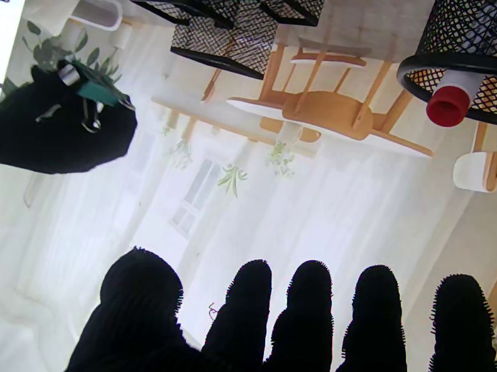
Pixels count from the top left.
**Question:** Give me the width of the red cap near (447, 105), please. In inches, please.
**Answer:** 0.5 inches.

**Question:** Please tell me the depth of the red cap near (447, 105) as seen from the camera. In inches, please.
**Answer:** 5.0 inches.

